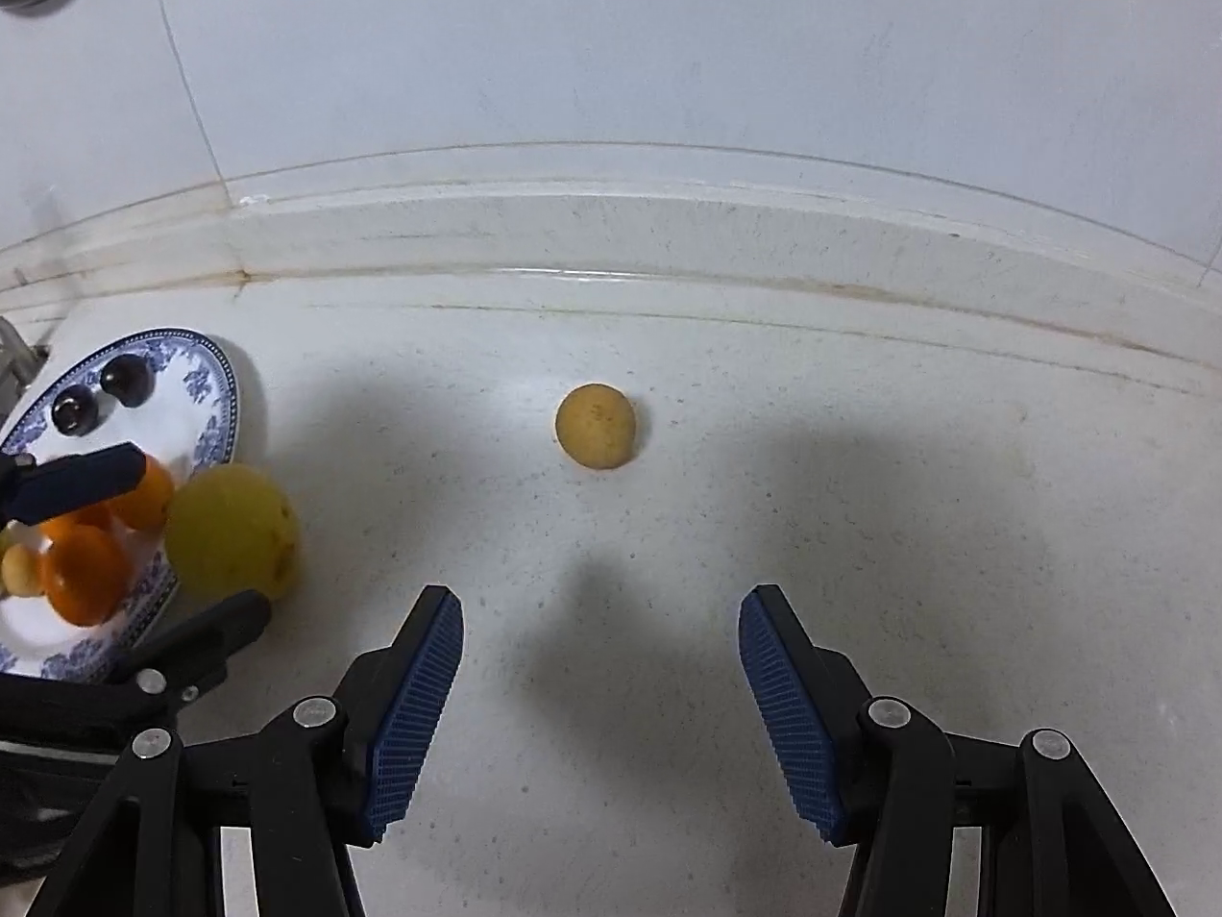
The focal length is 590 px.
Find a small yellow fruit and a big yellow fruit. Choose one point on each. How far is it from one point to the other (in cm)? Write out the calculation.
Small yellow fruit: pixel (594, 424), depth: about 19.4 cm
Big yellow fruit: pixel (232, 529), depth: about 15.2 cm
Difference across the image: about 11.3 cm
Depth difference = 19.4 - 15.2 = 4.2 cm
Distance = sqrt(difference across the image^2 + depth difference^2) = sqrt(11.3^2 + 4.2^2) = 12.1 cm
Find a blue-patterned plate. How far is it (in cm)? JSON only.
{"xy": [188, 424], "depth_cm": 22.2}
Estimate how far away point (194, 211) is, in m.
0.281
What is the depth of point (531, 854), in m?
0.129
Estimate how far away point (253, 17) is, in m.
0.190
